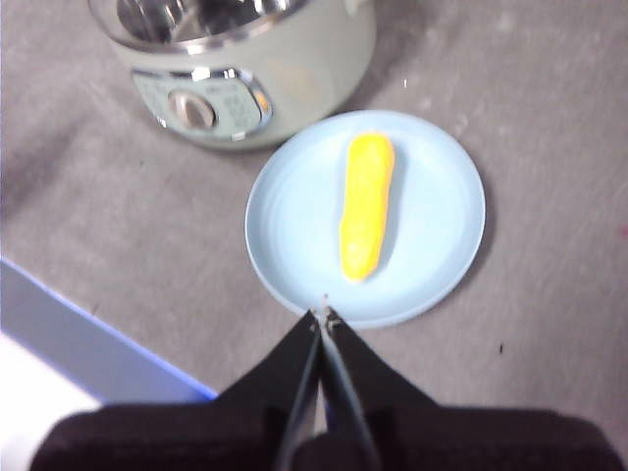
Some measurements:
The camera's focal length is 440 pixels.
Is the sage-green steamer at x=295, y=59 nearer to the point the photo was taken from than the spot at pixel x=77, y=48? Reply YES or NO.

YES

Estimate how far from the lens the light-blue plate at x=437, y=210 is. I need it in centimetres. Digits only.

37.8

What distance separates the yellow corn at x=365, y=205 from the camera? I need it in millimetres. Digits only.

358

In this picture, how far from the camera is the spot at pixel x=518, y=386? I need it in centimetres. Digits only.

30.9

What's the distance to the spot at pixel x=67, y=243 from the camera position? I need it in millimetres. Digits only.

446

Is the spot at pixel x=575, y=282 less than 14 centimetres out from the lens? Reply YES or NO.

NO

